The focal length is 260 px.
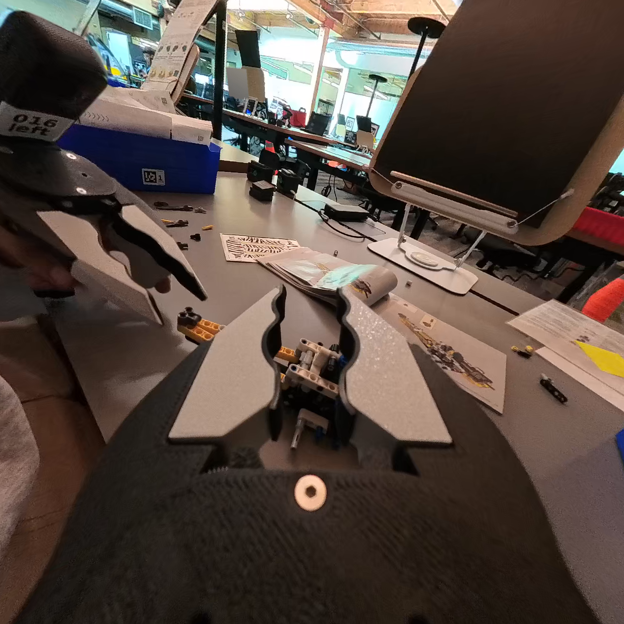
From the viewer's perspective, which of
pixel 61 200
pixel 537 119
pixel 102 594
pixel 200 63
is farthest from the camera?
pixel 200 63

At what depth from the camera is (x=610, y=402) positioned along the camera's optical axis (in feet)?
1.090

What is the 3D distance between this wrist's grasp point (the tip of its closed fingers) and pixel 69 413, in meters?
0.193

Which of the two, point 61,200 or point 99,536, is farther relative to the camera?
point 61,200

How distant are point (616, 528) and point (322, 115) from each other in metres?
4.364

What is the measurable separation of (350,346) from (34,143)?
27.4cm

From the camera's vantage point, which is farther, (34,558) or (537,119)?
(537,119)

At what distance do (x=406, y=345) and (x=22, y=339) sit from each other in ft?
0.994

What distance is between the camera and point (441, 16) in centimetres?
437.5

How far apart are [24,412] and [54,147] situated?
0.195 metres

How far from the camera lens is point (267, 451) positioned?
0.618 ft

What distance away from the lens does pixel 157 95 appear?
0.614m

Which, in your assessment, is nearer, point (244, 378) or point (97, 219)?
point (244, 378)

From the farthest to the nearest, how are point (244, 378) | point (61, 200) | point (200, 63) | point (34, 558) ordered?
point (200, 63) > point (61, 200) > point (34, 558) > point (244, 378)

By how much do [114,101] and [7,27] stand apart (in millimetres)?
430

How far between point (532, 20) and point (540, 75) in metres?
0.106

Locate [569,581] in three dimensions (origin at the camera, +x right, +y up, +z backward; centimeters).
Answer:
(4.2, -4.4, -4.3)

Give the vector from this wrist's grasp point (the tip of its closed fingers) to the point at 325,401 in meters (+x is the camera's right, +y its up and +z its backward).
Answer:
(0.010, -0.086, -0.056)

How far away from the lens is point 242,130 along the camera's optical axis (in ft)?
8.789

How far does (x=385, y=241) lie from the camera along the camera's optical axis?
64.0 cm

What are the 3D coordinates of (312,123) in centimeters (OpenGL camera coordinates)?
(0.2, 256.3, -355.1)

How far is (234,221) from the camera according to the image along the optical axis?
0.527m

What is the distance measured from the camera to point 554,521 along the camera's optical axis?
19.7 centimetres

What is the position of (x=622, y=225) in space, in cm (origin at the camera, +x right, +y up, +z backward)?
(140.2, 39.3, -118.3)

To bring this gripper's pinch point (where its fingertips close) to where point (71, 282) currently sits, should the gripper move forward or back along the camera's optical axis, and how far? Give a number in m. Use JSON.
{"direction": "forward", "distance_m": 0.046}

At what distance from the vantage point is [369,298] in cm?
35.2

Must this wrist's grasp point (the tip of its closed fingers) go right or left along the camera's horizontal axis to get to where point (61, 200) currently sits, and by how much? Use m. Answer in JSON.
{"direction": "left", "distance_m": 0.178}
